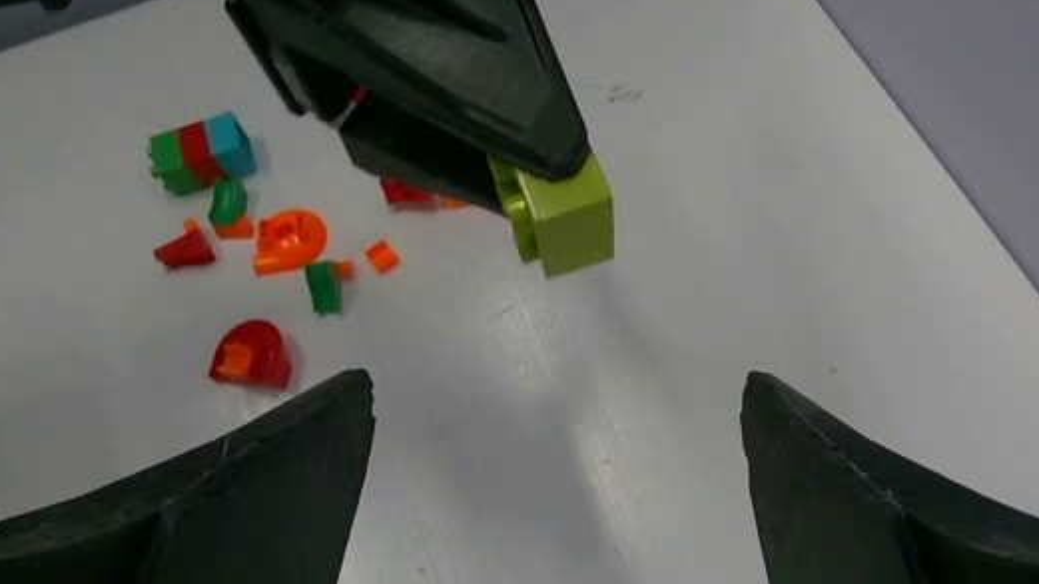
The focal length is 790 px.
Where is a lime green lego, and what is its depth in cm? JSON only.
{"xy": [563, 218], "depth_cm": 18.4}
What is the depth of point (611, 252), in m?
0.199
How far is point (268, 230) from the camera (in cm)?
51.9
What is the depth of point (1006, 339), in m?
0.483
